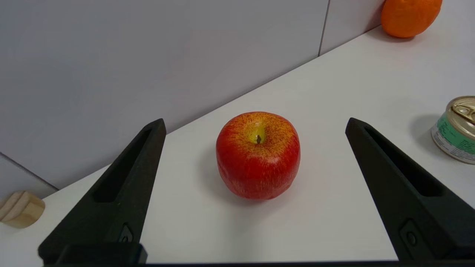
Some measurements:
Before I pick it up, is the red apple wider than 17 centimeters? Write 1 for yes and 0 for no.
0
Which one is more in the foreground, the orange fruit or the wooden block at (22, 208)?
wooden block
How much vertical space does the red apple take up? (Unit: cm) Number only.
7.1
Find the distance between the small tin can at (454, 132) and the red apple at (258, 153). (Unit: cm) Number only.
20.3
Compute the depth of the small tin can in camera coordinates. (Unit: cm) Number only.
23.6
